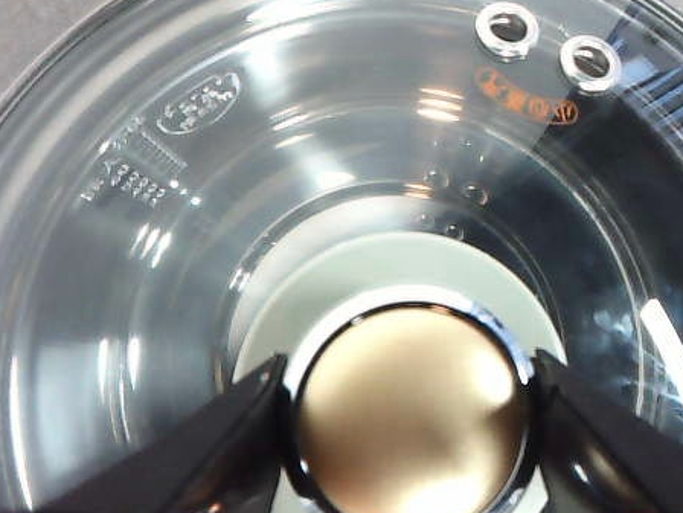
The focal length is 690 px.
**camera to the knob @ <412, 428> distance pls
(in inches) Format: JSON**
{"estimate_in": 4.6}

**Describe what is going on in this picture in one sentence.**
A black gripper is closed around the shiny gold-coloured knob of a clear glass lid, seen from above.

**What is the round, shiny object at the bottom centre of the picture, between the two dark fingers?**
A gold-coloured lid knob

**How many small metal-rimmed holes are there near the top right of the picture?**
Two

